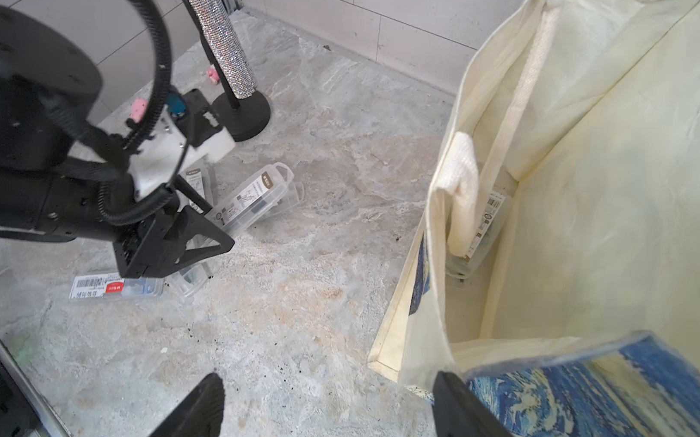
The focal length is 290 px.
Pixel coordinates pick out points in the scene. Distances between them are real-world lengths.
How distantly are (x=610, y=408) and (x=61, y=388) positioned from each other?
0.547 meters

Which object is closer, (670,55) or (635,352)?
(635,352)

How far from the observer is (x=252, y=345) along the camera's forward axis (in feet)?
1.210

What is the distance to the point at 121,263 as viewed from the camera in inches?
9.35

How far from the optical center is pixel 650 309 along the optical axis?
210 mm

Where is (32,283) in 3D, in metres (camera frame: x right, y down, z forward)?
(-0.480, 0.091, 0.401)

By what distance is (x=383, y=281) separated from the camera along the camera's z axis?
0.405m

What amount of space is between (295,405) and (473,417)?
0.325m

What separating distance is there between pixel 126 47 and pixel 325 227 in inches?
21.97

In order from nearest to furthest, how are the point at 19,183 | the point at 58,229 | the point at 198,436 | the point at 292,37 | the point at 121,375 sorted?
the point at 198,436 → the point at 19,183 → the point at 58,229 → the point at 121,375 → the point at 292,37

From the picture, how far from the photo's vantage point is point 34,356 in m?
0.358

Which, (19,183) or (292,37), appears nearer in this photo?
(19,183)

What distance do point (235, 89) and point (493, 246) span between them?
42.2 cm

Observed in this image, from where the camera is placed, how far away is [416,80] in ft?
1.865

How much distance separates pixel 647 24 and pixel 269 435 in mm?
515

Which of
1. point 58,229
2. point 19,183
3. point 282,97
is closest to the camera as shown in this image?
point 19,183

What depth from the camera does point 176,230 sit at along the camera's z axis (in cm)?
26.0

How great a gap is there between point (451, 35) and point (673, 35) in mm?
277

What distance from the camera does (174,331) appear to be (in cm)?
37.4

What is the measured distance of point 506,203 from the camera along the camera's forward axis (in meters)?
0.409

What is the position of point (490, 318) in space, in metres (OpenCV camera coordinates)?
(0.165, 0.111, 0.355)

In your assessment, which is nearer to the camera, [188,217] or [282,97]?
[188,217]

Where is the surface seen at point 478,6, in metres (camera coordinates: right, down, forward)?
(0.185, -0.289, 0.438)
